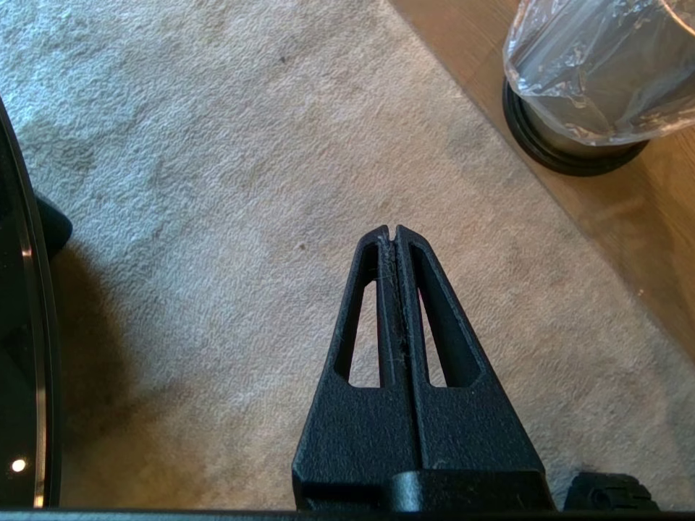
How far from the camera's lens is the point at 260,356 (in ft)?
2.14

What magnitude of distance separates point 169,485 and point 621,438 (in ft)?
2.04

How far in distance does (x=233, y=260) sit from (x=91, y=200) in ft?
0.73

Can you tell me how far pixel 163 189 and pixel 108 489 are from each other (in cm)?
41.4

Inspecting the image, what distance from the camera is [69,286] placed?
660 mm

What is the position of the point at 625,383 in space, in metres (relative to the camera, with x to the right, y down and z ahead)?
(0.389, 0.173, 0.656)

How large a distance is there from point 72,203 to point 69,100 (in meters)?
0.15

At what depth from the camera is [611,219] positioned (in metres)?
0.69

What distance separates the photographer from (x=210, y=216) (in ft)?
2.21

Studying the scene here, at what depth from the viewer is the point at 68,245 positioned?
66.8 centimetres

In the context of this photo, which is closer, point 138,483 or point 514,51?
point 514,51

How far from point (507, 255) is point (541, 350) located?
0.14m

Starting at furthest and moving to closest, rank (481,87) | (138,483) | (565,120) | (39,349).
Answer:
1. (481,87)
2. (138,483)
3. (565,120)
4. (39,349)

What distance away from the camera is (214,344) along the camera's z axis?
65.3 centimetres

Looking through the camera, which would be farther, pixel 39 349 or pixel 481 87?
pixel 481 87

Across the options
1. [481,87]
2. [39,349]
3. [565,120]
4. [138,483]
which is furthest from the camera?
[481,87]

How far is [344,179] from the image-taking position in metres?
0.69

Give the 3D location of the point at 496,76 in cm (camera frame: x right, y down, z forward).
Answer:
(22.1, -27.4, 71.0)

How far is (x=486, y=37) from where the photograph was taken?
2.367 ft

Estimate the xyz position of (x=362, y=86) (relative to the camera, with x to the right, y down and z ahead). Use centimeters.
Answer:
(2.1, -25.5, 70.4)

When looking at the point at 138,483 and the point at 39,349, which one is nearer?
the point at 39,349

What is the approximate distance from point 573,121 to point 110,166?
60.7 centimetres

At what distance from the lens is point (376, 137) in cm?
69.4
